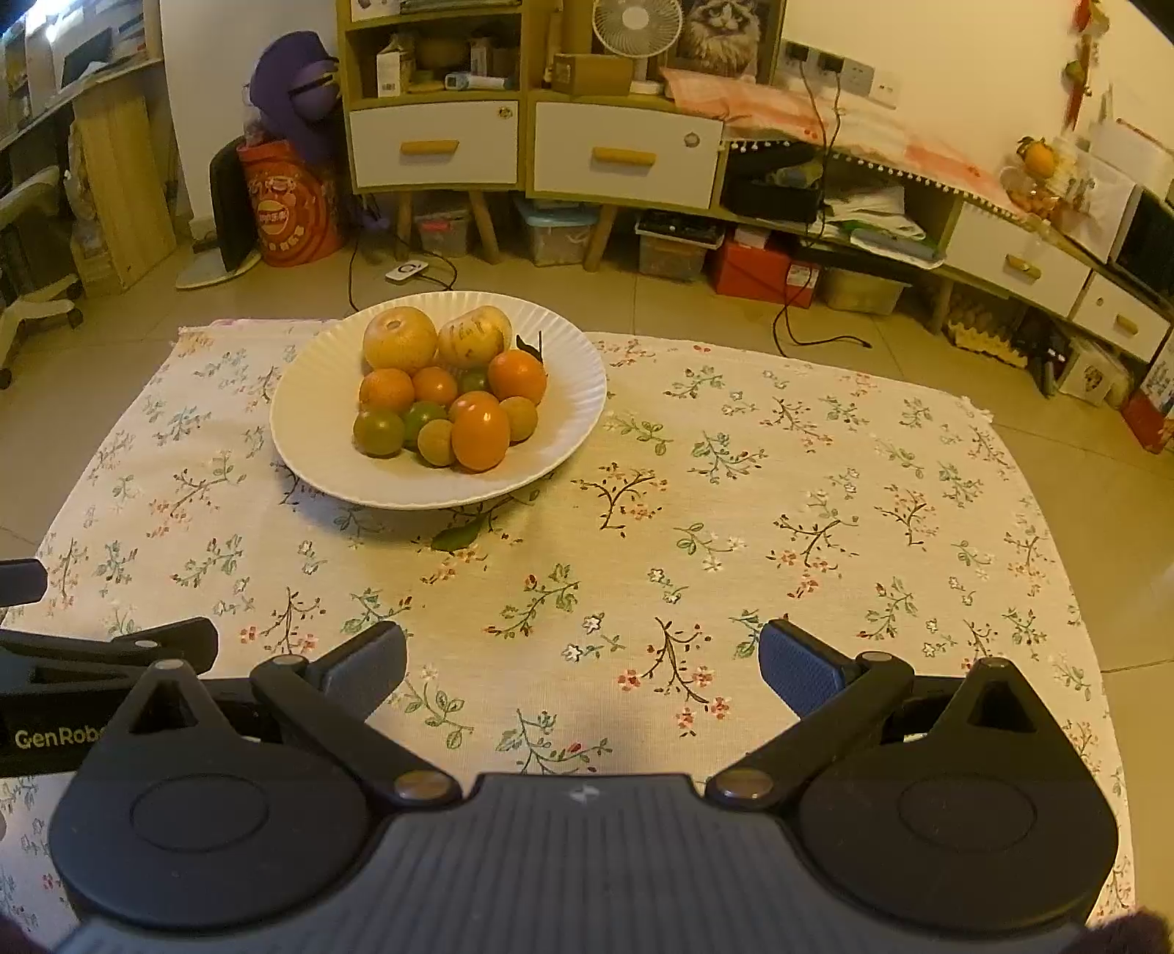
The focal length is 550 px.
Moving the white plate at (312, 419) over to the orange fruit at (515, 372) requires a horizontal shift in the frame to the right.
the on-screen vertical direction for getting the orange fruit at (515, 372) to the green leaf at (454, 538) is down
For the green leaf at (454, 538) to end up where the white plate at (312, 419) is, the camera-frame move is 4 in left, 3 in up and 0 in forward.
